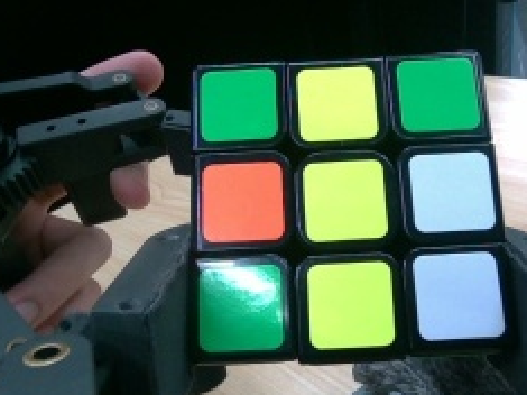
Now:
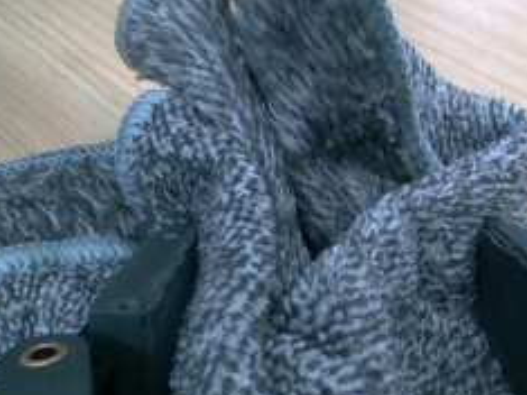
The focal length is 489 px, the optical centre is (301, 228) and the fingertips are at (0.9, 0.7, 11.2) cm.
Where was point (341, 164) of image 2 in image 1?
out of view
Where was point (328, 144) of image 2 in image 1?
out of view
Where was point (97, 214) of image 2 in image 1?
out of view
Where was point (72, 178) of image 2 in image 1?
out of view
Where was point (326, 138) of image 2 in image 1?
out of view
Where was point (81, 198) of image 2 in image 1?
out of view
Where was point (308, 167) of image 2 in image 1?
out of view
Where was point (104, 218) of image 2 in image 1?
out of view
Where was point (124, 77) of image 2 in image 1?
[336, 379]
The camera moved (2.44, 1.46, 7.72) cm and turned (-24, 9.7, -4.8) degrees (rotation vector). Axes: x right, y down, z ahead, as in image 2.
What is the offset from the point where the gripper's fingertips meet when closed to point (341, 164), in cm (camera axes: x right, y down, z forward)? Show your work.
Same point in image 1: out of view, so can't triangulate
Depth ≈ 9.9 cm
Right of the camera = (x − centre x) × depth / focal length = (341 − 301) × 9.9 / 489 = 0.8 cm
Down from the camera = (y − centre y) × depth / focal length = (164 − 228) × 9.9 / 489 = -1.3 cm
Offset = (right, down, depth) − fingertips = (0.8, -1.3, 9.9) − (0.9, 0.7, 11.2) = (-0.1, -2.0, -1.3) cm
Between the fingers? no
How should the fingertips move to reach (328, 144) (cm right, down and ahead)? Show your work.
Same point in image 1: out of view, so can't triangulate
Depth ≈ 10.0 cm
Right of the camera = (x − centre x) × depth / focal length = (328 − 301) × 10.0 / 489 = 0.6 cm
Down from the camera = (y − centre y) × depth / focal length = (144 − 228) × 10.0 / 489 = -1.7 cm
Offset = (right, down, depth) − fingertips = (0.6, -1.7, 10.0) − (0.9, 0.7, 11.2) = (-0.3, -2.4, -1.2) cm
Between the fingers? no
